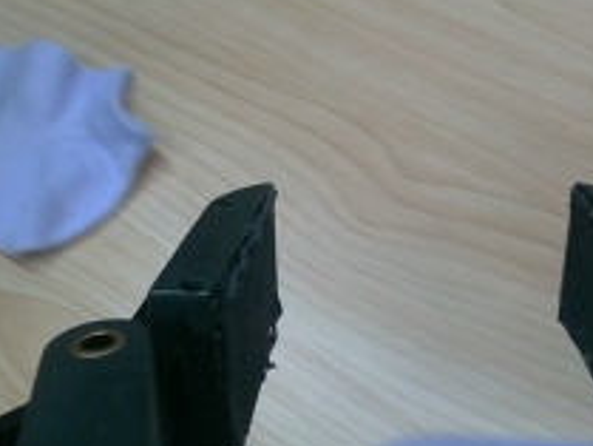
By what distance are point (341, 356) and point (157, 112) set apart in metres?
0.138

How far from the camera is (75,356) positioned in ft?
0.230

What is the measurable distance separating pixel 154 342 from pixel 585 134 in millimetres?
196

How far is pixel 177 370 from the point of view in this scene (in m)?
0.075

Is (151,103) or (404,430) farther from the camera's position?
(151,103)

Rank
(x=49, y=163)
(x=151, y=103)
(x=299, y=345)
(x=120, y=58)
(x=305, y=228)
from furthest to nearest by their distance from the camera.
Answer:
(x=120, y=58)
(x=151, y=103)
(x=49, y=163)
(x=305, y=228)
(x=299, y=345)

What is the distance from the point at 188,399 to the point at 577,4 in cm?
26.0

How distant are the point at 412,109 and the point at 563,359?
11.4 centimetres

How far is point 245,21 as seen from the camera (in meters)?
0.294

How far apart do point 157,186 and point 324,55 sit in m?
0.093

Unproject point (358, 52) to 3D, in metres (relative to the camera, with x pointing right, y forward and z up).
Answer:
(0.028, 0.268, 0.075)

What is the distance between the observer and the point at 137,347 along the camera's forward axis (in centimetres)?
7.0

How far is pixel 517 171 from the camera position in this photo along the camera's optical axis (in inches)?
8.50

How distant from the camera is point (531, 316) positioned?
0.185 m

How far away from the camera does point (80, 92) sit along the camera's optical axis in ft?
0.893

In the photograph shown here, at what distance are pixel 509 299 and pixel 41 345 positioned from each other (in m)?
0.152

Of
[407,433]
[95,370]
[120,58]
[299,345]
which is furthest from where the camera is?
[120,58]

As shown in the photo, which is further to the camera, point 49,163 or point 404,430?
point 49,163

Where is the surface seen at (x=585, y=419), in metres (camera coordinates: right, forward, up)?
(0.080, 0.165, -0.054)

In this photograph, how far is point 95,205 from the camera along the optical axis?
24.0 cm

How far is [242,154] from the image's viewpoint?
246 millimetres

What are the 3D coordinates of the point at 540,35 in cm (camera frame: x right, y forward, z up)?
(10.6, 25.3, 8.1)

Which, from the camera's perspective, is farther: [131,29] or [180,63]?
[131,29]
